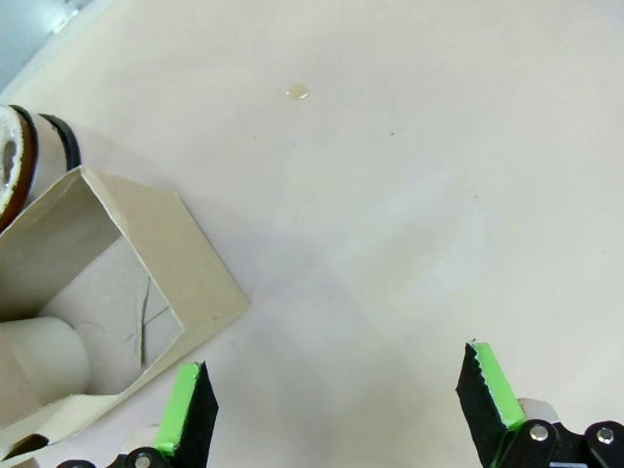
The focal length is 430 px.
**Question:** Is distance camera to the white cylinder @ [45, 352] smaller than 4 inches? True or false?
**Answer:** False

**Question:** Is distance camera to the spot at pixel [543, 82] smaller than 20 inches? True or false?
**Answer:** True

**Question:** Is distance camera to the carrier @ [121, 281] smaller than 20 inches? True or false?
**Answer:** True

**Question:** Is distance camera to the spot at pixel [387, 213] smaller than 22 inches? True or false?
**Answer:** True

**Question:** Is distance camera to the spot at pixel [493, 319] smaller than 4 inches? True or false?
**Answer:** False

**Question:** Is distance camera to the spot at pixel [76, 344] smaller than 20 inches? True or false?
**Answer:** True

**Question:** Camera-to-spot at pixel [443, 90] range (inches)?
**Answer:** Around 9.4 inches

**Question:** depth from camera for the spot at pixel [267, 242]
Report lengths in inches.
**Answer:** Around 9.7 inches

